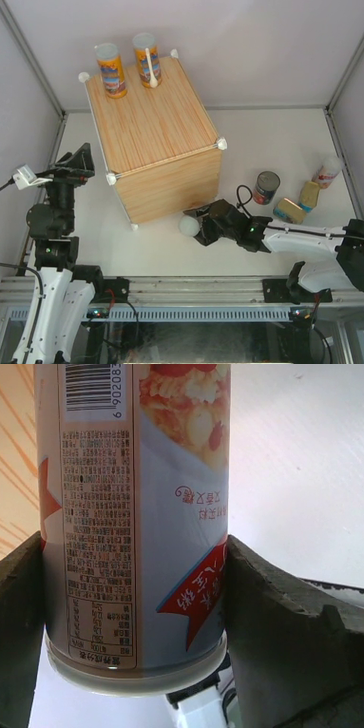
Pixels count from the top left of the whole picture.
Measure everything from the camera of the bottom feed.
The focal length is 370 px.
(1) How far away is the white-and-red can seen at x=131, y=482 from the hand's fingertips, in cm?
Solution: 5.9
